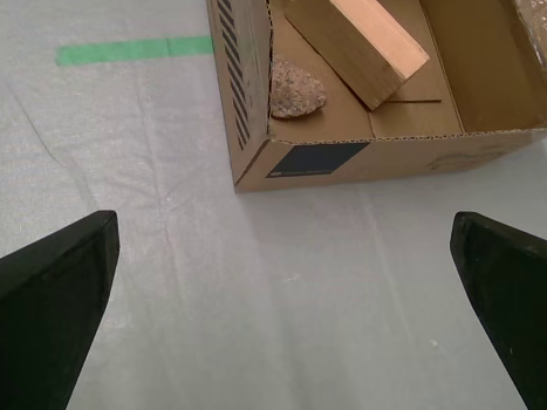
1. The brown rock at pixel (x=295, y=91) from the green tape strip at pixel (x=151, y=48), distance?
0.131 m
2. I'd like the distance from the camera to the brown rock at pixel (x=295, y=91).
0.380 m
